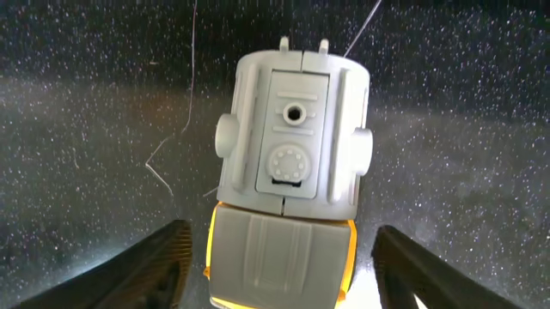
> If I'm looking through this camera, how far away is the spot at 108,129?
161 mm
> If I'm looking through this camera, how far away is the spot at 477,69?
150 mm
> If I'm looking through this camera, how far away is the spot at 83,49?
169 mm
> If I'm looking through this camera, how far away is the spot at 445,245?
139 mm
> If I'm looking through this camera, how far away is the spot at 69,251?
153 mm
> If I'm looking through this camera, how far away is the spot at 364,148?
82 mm
